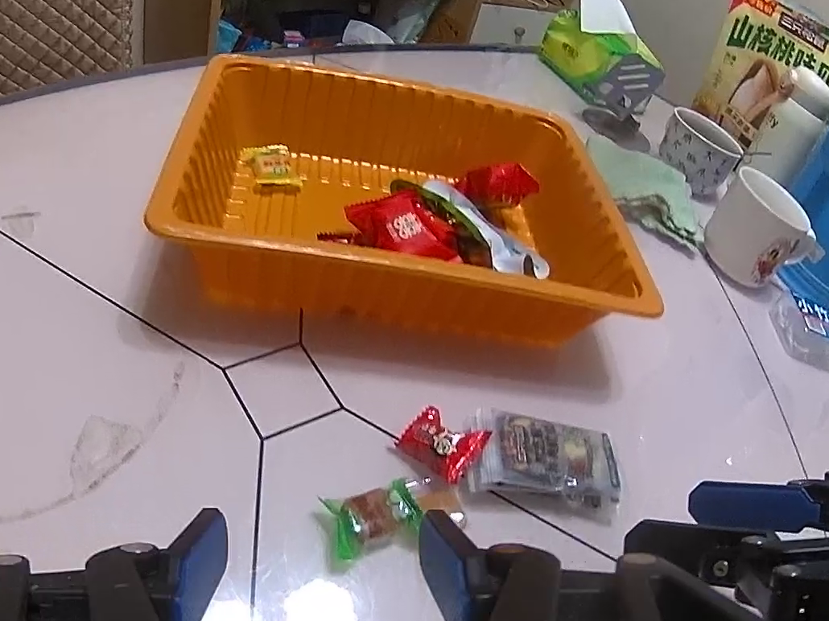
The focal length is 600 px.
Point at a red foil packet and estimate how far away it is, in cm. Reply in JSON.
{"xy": [446, 452], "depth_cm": 26.9}
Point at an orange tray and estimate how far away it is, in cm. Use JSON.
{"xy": [356, 133], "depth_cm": 41.9}
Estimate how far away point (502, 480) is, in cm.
26.5
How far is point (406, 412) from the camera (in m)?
0.306
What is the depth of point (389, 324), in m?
0.341
